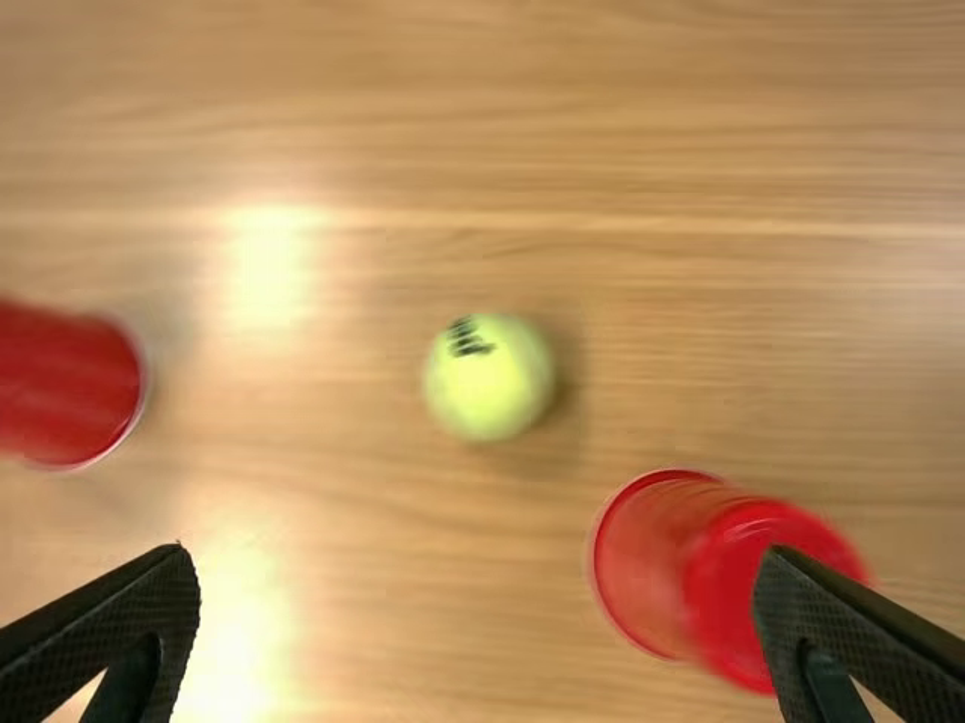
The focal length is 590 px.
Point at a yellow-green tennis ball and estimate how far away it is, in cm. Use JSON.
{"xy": [486, 375], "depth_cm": 26.9}
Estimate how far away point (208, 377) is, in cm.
34.3
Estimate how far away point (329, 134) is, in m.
0.38
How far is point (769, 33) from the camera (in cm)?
37.1
